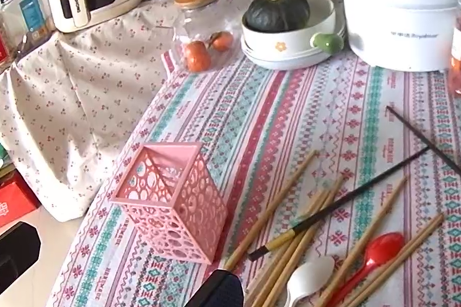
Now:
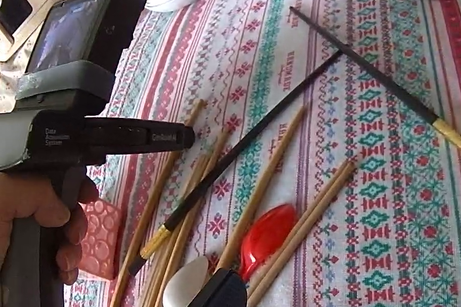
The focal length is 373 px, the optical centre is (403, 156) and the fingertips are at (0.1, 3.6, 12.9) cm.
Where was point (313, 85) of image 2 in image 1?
[410, 165]
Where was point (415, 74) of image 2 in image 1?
out of view
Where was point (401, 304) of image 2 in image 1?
out of view
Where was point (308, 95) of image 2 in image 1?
[407, 170]
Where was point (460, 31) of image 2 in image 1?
out of view
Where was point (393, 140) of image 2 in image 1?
out of view
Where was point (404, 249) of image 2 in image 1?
out of view
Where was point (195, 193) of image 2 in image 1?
[318, 214]
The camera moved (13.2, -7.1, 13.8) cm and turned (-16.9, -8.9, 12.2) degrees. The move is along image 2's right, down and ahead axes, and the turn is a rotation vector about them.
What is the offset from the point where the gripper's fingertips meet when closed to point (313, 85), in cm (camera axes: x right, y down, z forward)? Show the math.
Same point in image 1: (410, 165)
Lens distortion: small
Corrected for the turn = (410, 165) rotated by (16.9, 8.9, -12.2) degrees = (460, 44)
Disparity in x = 460 − 313 = 147 px
Pixels from centre = 460 − 403 = 57 px
Depth = (focal length × move right − pixels from centre × move ahead) ÷ disparity = (373 × 13.2 − 57 × 13.8) ÷ 147 = (4923.6 − 786.6) ÷ 147 = 4137 ÷ 147 = 28.1 cm
Right of the camera ≈ -7.0 cm
Down from the camera ≈ -5.5 cm
Offset = (right, down, depth) − fingertips = (-7.0, -5.5, 28.1) − (0.1, 3.6, 12.9) = (-7.1, -9.1, 15.2) cm
Between the fingers? no
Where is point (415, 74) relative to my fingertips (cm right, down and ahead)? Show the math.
Same point in image 1: out of view, so can't triangulate
Depth ≈ 25.7 cm
Right of the camera ≈ 0.8 cm
Down from the camera ≈ -5.8 cm
Offset = (right, down, depth) − fingertips = (0.8, -5.8, 25.7) − (0.1, 3.6, 12.9) = (0.7, -9.4, 12.8) cm
Between the fingers? no
